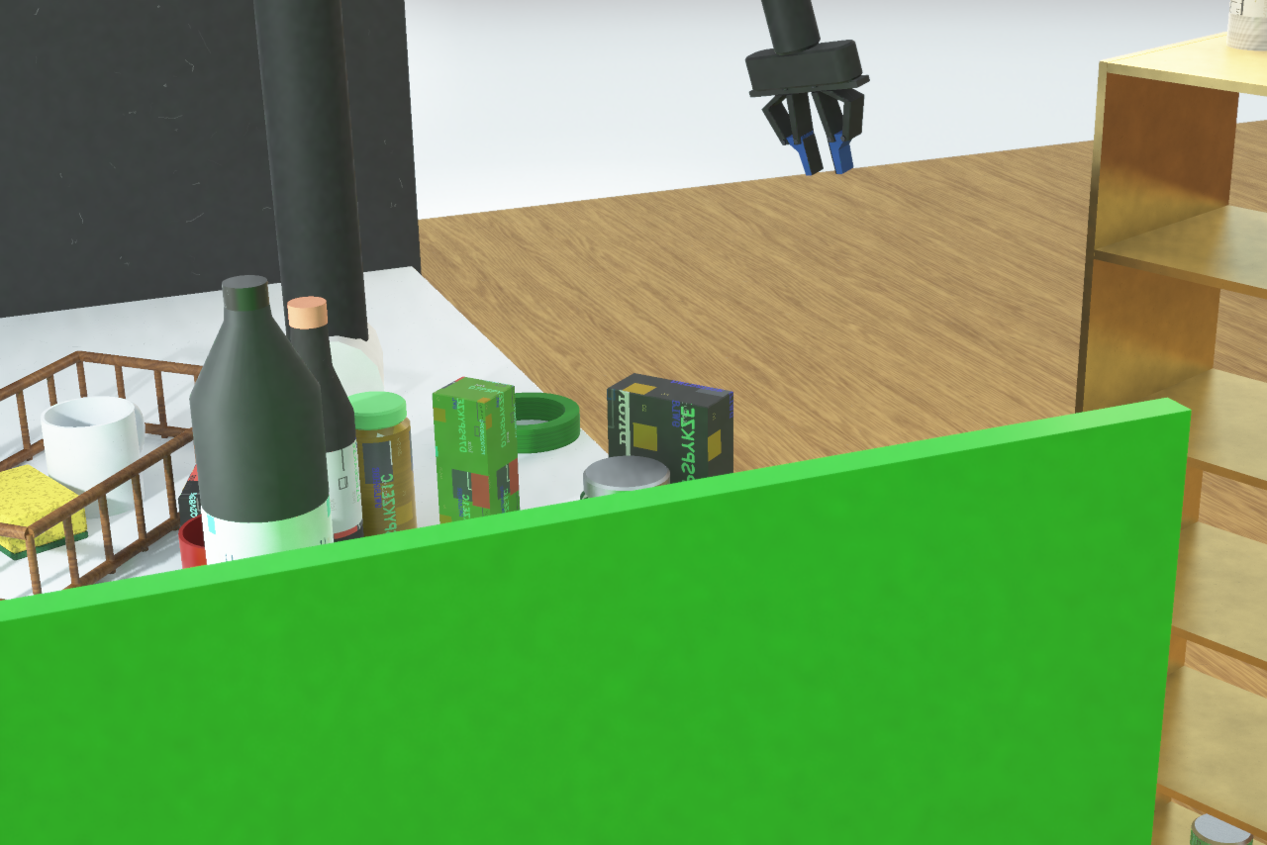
- I need to know which is nearer the camera, the point at <484, 493> or the point at <123, 485>.
[A] the point at <484, 493>
[B] the point at <123, 485>
- [A]
- Depth of the point at <728, 842> from the viewer?
[A] 0.95 meters
[B] 0.35 meters
[C] 1.54 meters
[D] 0.58 meters
- [A]
- Tell me the distance from the viewpoint to the sponge @ <32, 504>.
[A] 1.05 meters
[B] 1.61 meters
- [B]
- Quick one: how much further out is the point at <1249, 726> than the point at <296, 321>?
[A] 0.52 meters
[B] 4.96 meters
[C] 1.11 meters
[D] 2.35 meters
- [C]
- Could you check if the mug @ <94, 446> is closer to the camera than 1 meter?
[A] Yes
[B] No
- [B]
- i need the depth for the point at <457, 482>
[A] 1.38 meters
[B] 0.77 meters
- [A]
- Work out how far the mug @ <94, 446> is from the point at <728, 842>.
[A] 0.89 meters
[B] 1.63 meters
[C] 0.49 meters
- [A]
- Need depth of the jar @ <384, 462> from the camera.
[A] 2.95 meters
[B] 1.57 meters
- [B]
